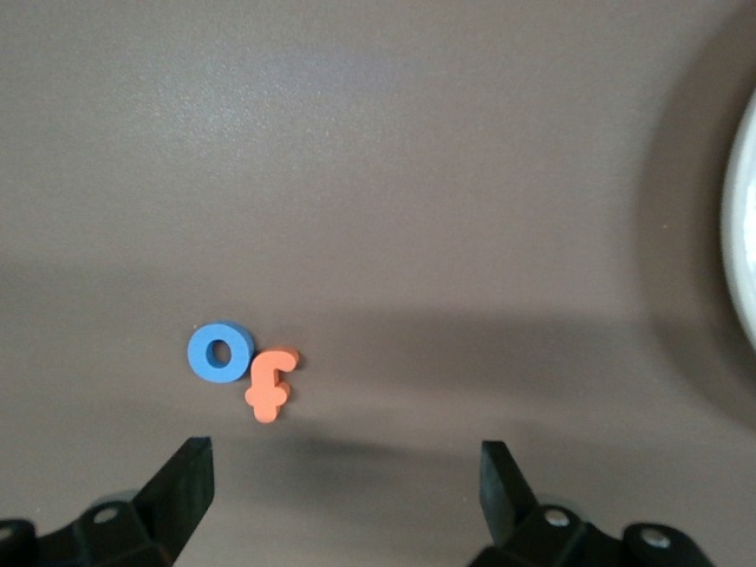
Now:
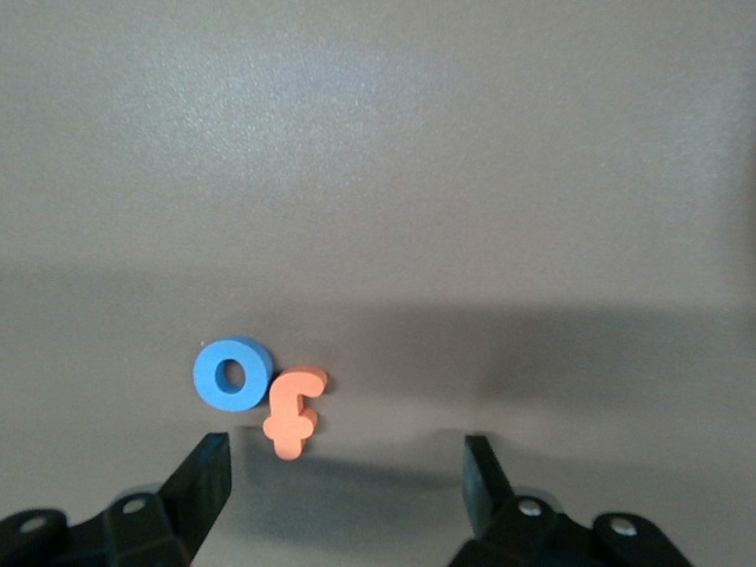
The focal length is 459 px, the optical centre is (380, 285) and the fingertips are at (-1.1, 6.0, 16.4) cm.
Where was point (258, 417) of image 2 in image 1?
[240, 388]
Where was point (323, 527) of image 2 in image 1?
[294, 482]
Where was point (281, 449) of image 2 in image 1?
[259, 414]
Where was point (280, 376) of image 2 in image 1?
[260, 354]
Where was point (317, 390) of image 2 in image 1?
[290, 366]
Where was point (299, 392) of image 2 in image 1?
[275, 368]
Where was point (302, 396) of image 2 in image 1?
[278, 370]
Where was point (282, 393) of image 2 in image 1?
[261, 369]
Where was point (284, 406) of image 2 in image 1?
[262, 379]
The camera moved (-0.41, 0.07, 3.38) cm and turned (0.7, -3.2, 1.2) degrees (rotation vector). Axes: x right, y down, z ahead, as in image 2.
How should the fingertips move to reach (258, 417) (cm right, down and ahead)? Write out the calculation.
Match in image 1: (240, 388)
Lens distortion: small
Corrected for the turn = (240, 388) rotated by (-0.7, 3.2, -1.2) degrees = (269, 395)
Disparity in y = 395 − 417 = -22 px
Pixels from centre = 395 − 285 = 110 px
Depth = (focal length × move down − pixels from centre × move ahead) ÷ disparity = (459 × 0.07 − 110 × 3.38) ÷ (-22) = (32.13 − 371.8) ÷ (-22) = -339.67 ÷ (-22) = 15.4 cm
Right of the camera = (x − centre x) × depth ÷ focal length = (258 − 380) × 15.4 ÷ 459 = -4.1 cm
Down from the camera = (y − centre y) × depth ÷ focal length = (417 − 285) × 15.4 ÷ 459 = 4.4 cm
From the fingertips = (right, down, depth) − fingertips = (-4.1, 4.4, 15.4) − (-1.1, 6.0, 16.4) = (-3.0, -1.6, -1.0) cm
Between the fingers? maybe
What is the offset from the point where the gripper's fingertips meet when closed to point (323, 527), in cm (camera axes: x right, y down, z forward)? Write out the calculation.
Match in image 1: (294, 482)
Lens distortion: small
Corrected for the turn = (294, 482) rotated by (-0.7, 3.2, -1.2) degrees = (324, 488)
Disparity in y = 488 − 527 = -39 px
Pixels from centre = 488 − 285 = 203 px
Depth = (focal length × move down − pixels from centre × move ahead) ÷ disparity = (459 × 0.07 − 203 × 3.38) ÷ (-39) = (32.13 − 686.14) ÷ (-39) = -654.01 ÷ (-39) = 16.8 cm
Right of the camera = (x − centre x) × depth ÷ focal length = (323 − 380) × 16.8 ÷ 459 = -2.1 cm
Down from the camera = (y − centre y) × depth ÷ focal length = (527 − 285) × 16.8 ÷ 459 = 8.9 cm
From the fingertips = (right, down, depth) − fingertips = (-2.1, 8.9, 16.8) − (-1.1, 6.0, 16.4) = (-1.0, 2.9, 0.4) cm
Between the fingers? no
